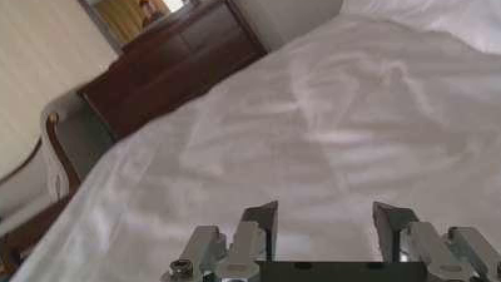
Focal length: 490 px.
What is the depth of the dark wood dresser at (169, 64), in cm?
319.3
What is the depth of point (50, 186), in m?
3.18
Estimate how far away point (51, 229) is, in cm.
116.5
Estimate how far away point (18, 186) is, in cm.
359.9
